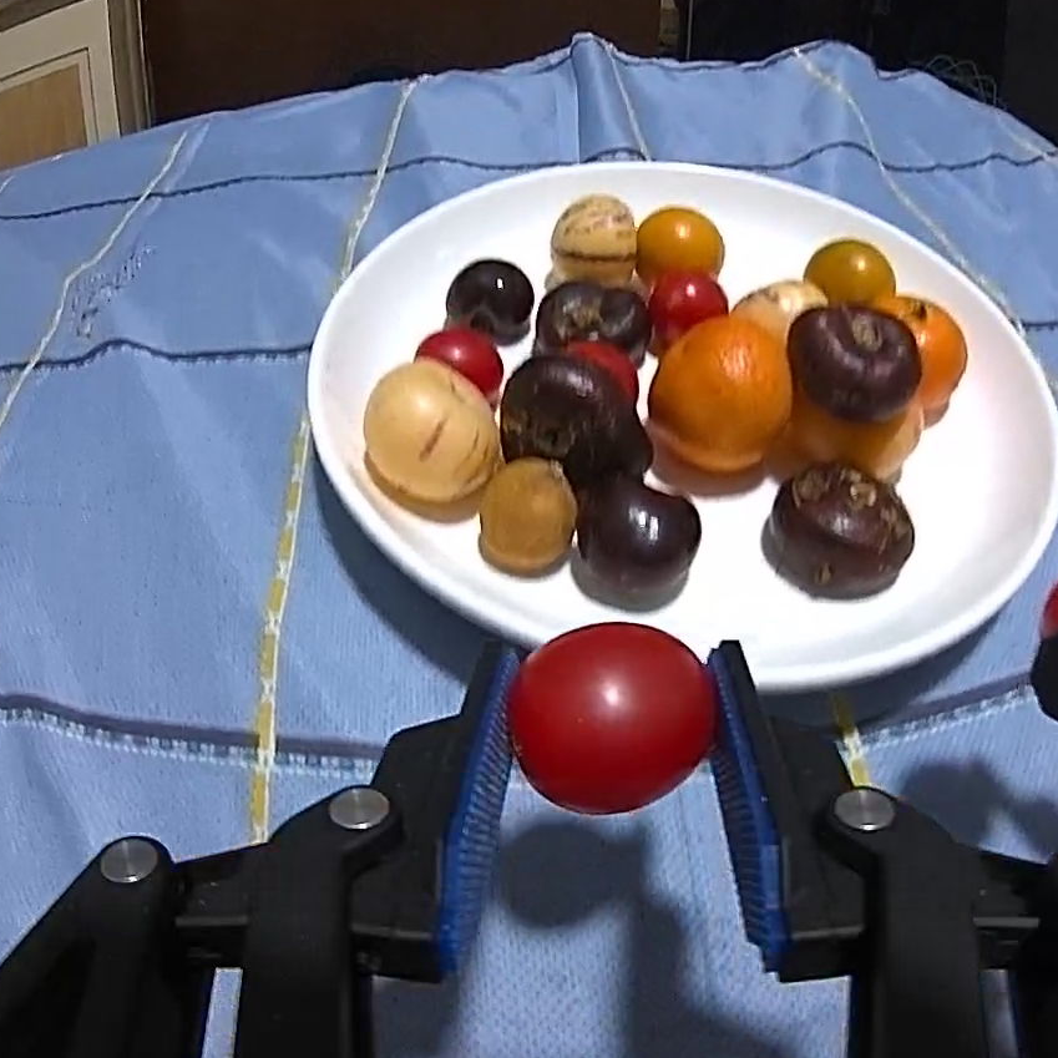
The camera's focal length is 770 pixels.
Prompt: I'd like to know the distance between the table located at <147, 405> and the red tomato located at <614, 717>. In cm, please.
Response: Around 25.0 cm, point to point.

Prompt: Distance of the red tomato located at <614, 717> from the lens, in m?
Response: Estimated at 0.100 m.

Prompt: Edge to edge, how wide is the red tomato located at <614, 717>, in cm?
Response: I'd put it at 3.0 cm.

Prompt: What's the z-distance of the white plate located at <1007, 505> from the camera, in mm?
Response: 223 mm.

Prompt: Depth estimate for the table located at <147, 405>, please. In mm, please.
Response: It's 261 mm away.

